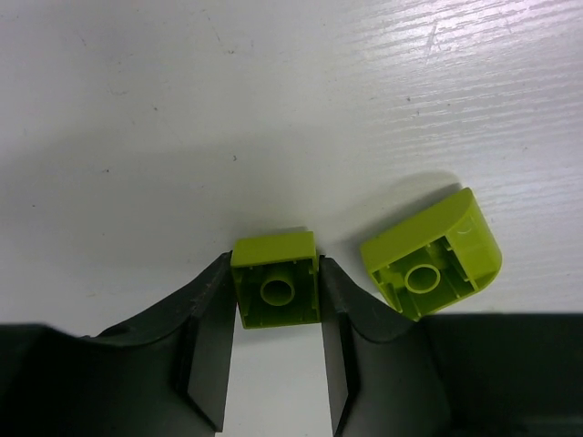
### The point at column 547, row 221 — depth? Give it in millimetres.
143 millimetres

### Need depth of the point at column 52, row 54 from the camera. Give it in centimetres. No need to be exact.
12 centimetres

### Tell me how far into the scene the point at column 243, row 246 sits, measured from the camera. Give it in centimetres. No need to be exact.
14 centimetres

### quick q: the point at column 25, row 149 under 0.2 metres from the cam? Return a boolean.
True

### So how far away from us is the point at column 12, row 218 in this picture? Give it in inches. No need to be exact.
6 inches

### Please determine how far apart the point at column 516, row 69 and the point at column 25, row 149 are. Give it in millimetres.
178 millimetres

